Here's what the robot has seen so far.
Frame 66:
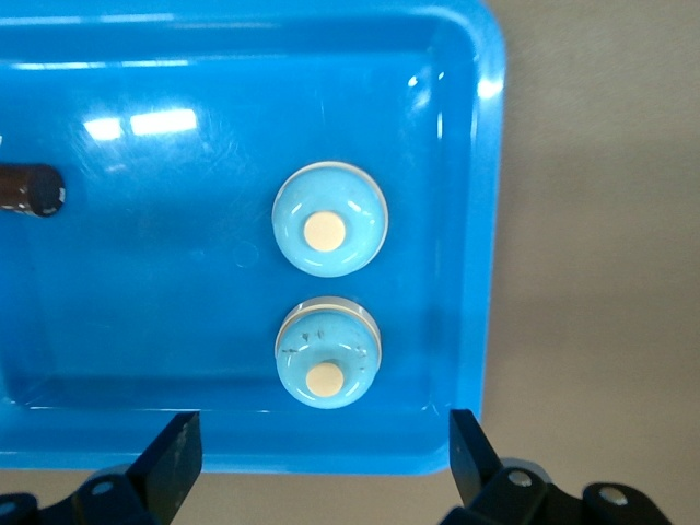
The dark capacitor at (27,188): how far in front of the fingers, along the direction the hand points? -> 0.071 m.
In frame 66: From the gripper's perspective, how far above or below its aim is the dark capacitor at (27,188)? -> 0.092 m up.
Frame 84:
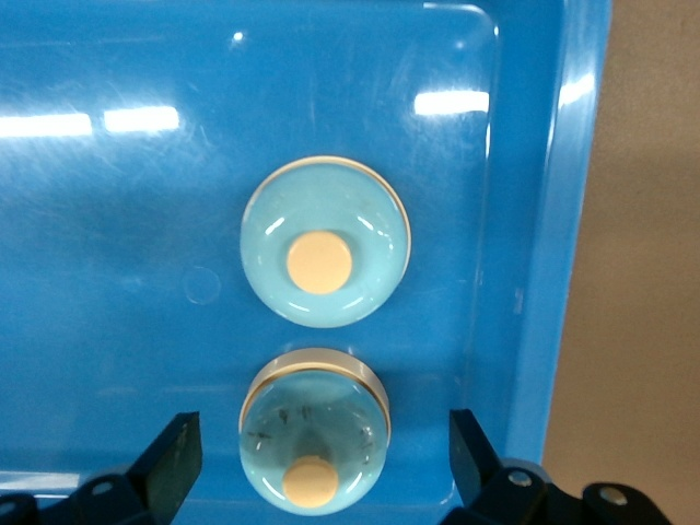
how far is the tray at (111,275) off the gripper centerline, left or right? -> 0.089 m left.
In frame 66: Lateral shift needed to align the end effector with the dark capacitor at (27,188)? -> 0.160 m left.
